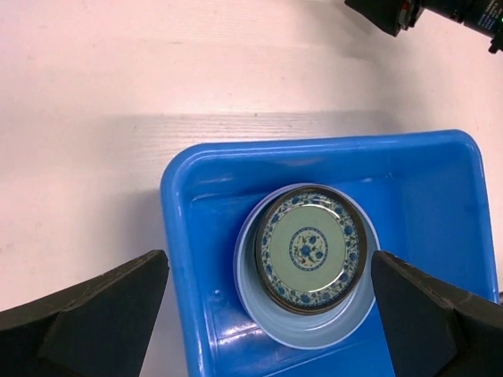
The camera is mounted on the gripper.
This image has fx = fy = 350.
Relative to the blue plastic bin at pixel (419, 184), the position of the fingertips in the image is lower.
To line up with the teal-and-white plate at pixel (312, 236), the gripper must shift right.
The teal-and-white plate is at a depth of 432 mm.
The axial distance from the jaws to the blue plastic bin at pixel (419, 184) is 278 mm.
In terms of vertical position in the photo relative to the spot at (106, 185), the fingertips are further down.
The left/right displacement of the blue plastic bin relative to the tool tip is 200 mm right.
